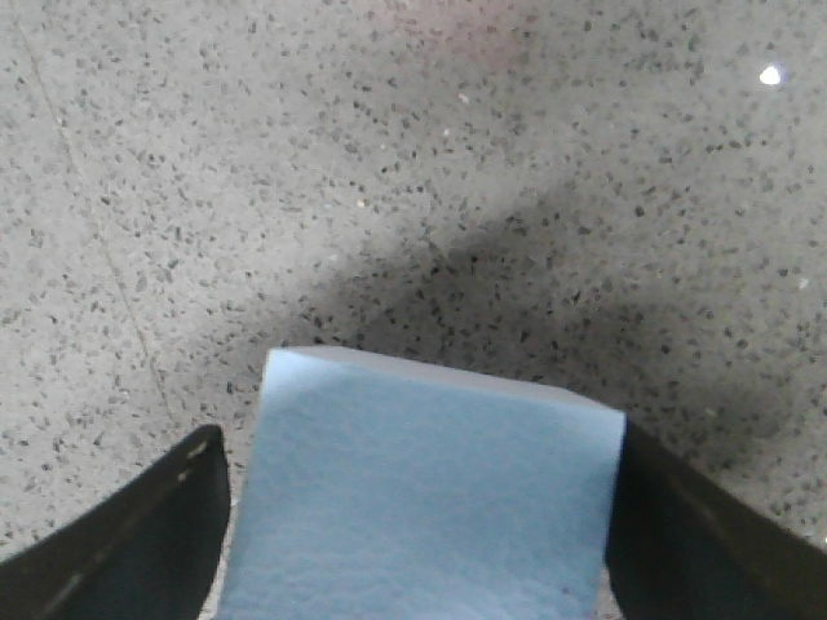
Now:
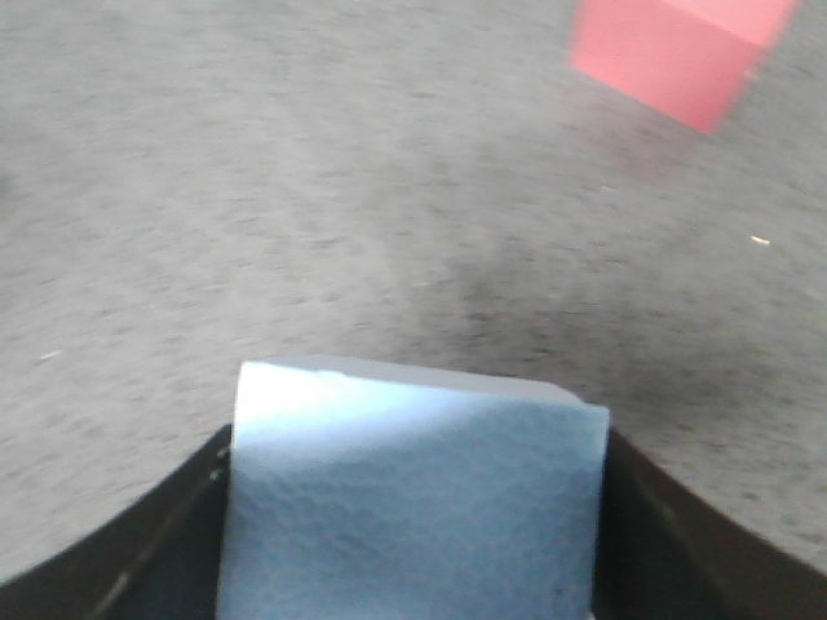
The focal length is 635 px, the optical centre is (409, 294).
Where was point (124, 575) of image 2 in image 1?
on the gripper
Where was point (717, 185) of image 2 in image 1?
[535, 52]
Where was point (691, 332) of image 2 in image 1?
[525, 275]
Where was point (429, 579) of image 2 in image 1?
moved
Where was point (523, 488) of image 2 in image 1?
moved
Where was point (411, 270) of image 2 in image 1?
[121, 255]
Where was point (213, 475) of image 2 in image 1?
on the gripper
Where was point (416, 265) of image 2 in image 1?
[127, 246]
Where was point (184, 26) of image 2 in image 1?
out of view
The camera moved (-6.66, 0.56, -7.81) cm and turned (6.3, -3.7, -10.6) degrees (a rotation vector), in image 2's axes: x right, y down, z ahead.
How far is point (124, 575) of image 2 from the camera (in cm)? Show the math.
Match in image 1: it moves with the camera, so can't triangulate
Depth ≈ 6.9 cm
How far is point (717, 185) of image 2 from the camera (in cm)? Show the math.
Match in image 1: (535, 52)
Lens distortion: small
Without the rotation = (535, 52) rotated by (-6.3, 3.7, 10.6) degrees = (609, 156)
Disparity in x = 609 - 717 = -108 px
Pixels from centre = 609 - 409 = 200 px
Depth = (focal length * move right - pixels from centre * move ahead) / disparity = (635 * (-6.66) - 200 * (-7.81)) / (-108) = (-4229.1 - (-1562)) / (-108) = -2667.1 / (-108) = 24.7 cm
